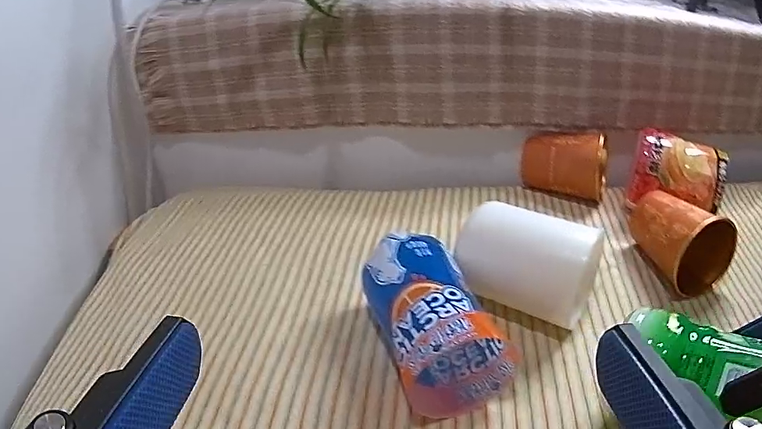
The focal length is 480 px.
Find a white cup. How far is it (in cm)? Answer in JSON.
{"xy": [529, 262], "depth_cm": 30.5}
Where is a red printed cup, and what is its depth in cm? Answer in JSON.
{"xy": [678, 168], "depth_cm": 39.4}
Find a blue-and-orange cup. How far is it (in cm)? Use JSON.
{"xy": [436, 320], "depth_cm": 25.6}
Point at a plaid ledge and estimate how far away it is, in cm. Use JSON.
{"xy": [471, 62], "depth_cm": 46.6}
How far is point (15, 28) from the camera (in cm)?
30.2
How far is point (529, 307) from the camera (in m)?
0.31
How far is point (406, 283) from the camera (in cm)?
29.0
